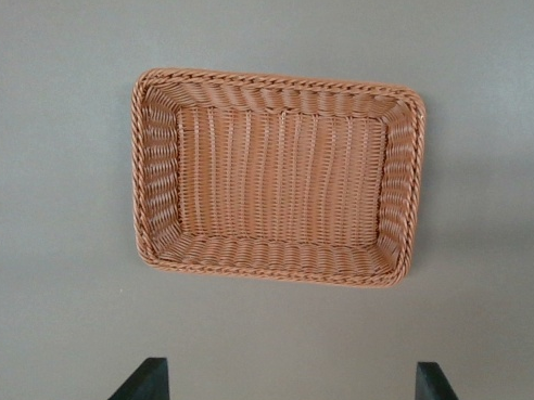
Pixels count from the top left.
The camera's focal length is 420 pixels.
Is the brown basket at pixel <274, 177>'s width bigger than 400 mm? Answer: nope
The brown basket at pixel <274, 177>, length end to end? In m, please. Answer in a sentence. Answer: A ruler laid along the brown basket at pixel <274, 177> would read about 0.344 m.
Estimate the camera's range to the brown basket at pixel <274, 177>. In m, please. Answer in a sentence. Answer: The z-distance from the camera to the brown basket at pixel <274, 177> is 0.562 m.
